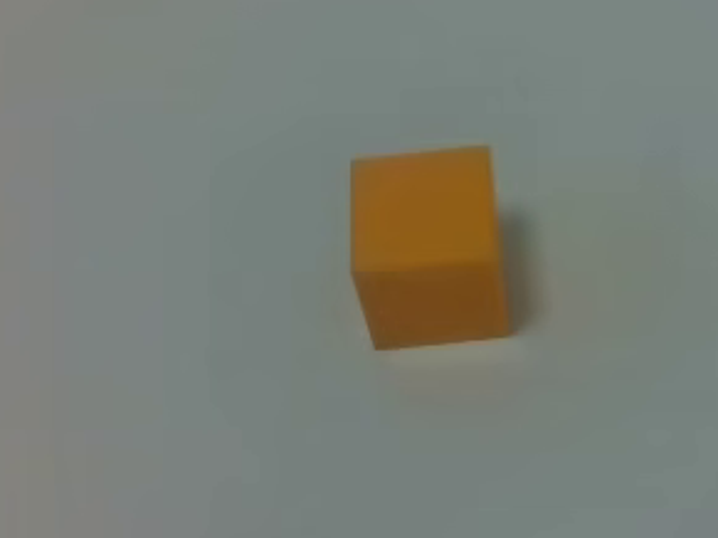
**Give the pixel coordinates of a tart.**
not visible

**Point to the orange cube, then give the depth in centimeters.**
425,245, 39 centimetres

